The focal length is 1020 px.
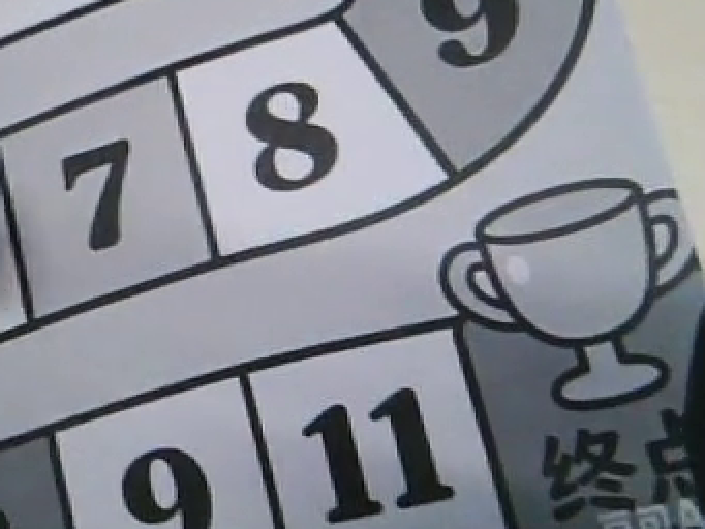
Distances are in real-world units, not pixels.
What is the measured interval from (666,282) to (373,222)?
0.191 ft

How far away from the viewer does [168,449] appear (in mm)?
224

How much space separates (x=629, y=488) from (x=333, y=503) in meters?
0.06

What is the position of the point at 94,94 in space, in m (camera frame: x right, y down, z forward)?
(-0.059, -0.039, 0.228)

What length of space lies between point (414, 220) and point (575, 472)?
0.06m

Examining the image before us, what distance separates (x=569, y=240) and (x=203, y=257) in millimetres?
77

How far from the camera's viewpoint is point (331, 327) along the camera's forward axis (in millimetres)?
217

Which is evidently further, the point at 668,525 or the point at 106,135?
the point at 106,135

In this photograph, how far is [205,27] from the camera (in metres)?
0.22

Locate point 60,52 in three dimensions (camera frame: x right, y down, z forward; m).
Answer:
(-0.068, -0.049, 0.230)

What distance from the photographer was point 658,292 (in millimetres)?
206

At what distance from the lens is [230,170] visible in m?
0.22

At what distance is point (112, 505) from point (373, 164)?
9.3 cm

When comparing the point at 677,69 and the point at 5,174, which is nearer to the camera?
the point at 677,69

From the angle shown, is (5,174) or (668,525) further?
(5,174)

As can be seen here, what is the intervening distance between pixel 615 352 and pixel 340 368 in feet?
0.18

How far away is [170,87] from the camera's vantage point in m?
0.23

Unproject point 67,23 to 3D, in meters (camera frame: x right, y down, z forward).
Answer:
(-0.067, -0.056, 0.230)

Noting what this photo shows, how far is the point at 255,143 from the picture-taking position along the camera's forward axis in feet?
0.72

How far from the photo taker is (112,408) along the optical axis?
22.6cm

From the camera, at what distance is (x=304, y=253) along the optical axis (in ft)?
0.72
